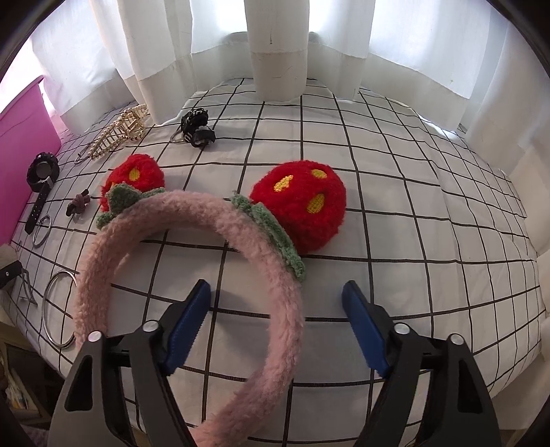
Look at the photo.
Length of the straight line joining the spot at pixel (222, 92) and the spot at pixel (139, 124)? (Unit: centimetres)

12.8 centimetres

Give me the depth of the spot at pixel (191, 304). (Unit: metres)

0.088 metres

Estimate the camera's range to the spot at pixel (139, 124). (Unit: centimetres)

19.5 centimetres

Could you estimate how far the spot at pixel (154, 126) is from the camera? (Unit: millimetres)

214 millimetres

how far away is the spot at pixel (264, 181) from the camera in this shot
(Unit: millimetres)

123 millimetres

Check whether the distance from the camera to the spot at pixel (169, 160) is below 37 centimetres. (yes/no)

yes

